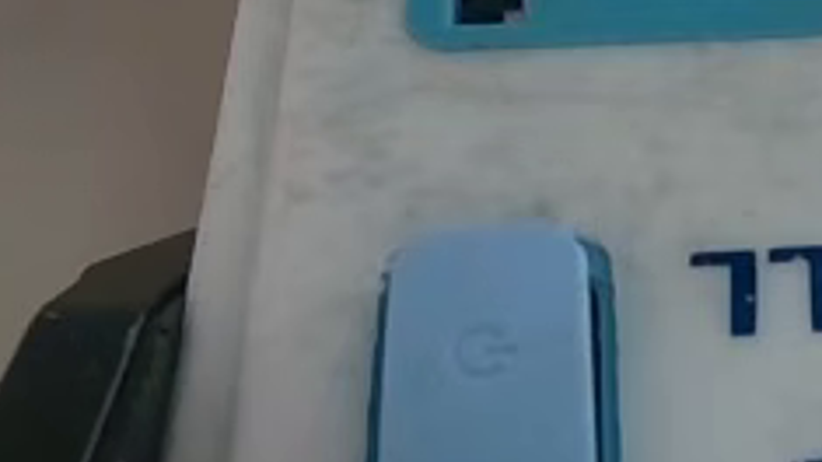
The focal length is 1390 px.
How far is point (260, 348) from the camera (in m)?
0.07
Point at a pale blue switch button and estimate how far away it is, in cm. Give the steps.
Position in the image: (484, 400)
Endpoints: (372, 395), (599, 395)
Apparent size = 599 - 372 = 227 px
Physical size ~ 1.1 cm
Depth = focal length * physical size / apparent size = 1390 * 1.1 / 227 = 6.7 cm
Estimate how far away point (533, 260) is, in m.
0.07
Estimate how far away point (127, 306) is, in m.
0.08
